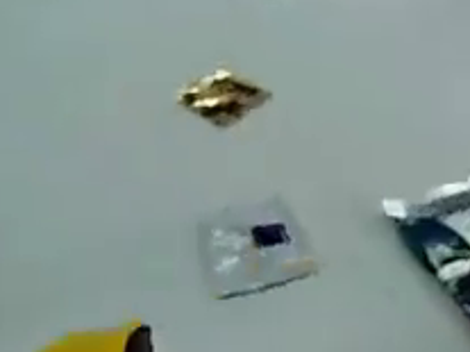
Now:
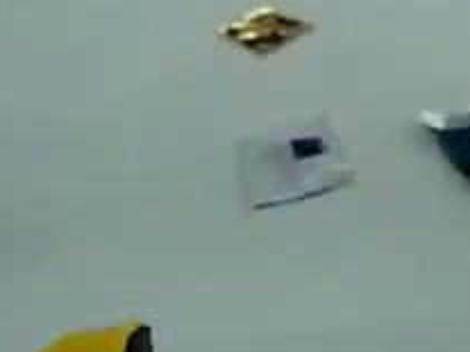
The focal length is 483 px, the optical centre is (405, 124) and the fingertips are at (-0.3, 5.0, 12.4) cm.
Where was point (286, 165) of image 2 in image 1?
[248, 252]
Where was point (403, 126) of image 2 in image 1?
[364, 214]
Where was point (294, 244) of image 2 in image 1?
[258, 332]
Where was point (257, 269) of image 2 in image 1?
out of view
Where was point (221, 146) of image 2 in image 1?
[179, 225]
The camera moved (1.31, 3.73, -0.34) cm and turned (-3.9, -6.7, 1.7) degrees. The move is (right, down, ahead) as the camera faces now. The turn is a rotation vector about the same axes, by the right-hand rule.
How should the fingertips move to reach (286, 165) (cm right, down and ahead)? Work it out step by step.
In image 1: (248, 252)
Lens distortion: too large to triangulate
Depth: about 29.8 cm
Right of the camera: about -7.5 cm
Down from the camera: about 2.6 cm
Offset = (right, down, depth) - fingertips = (-7.5, 2.6, 29.8) - (-0.3, 5.0, 12.4) = (-7.2, -2.4, 17.4) cm
Between the fingers? no
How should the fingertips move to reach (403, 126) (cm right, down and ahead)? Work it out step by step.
In image 1: (364, 214)
Lens distortion: small
Without the rotation = (364, 214) rotated by (3.9, 6.7, -1.7) degrees = (423, 180)
Shift in y = 180 - 126 = 54 px
Pixels from centre = 180 - 124 = 56 px
Depth = (focal length * move down - pixels from centre * move ahead) / shift = (483 * 3.73 - 56 * (-0.34)) / 54 = (1801.59 - (-19.04)) / 54 = 1820.63 / 54 = 33.7 cm
Right of the camera = (x - centre x) * depth / focal length = (403 - 405) * 33.7 / 483 = -0.1 cm
Down from the camera = (y - centre y) * depth / focal length = (126 - 124) * 33.7 / 483 = 0.1 cm
Offset = (right, down, depth) - fingertips = (-0.1, 0.1, 33.7) - (-0.3, 5.0, 12.4) = (0.2, -4.9, 21.3) cm
Between the fingers? no
